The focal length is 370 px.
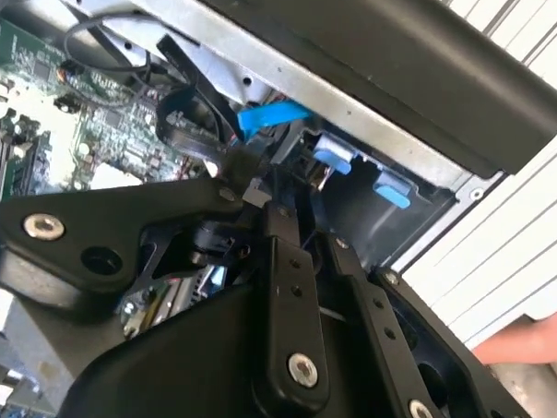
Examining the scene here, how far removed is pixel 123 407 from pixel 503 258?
15.44 inches

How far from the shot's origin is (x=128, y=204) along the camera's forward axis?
86 millimetres

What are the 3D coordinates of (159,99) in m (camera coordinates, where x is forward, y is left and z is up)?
(0.277, 0.091, 0.084)

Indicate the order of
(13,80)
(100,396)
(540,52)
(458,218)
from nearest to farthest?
(100,396), (458,218), (540,52), (13,80)

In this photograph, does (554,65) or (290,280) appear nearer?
(290,280)

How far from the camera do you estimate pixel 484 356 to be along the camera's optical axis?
549mm

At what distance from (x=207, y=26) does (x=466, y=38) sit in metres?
0.085

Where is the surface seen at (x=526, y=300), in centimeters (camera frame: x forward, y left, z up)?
(38.8, -26.5, -9.8)

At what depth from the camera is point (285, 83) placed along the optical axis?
124 mm

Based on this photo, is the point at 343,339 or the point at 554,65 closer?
the point at 343,339

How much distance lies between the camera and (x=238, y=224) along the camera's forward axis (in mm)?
110

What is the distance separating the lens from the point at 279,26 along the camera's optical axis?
0.115 metres

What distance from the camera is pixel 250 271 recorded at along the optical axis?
100mm

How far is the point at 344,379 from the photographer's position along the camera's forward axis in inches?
3.04

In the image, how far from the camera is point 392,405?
6.7cm

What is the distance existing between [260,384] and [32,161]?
0.334 meters

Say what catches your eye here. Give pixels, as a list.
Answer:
- disk wire (271,114)

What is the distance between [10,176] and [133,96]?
12.8 centimetres
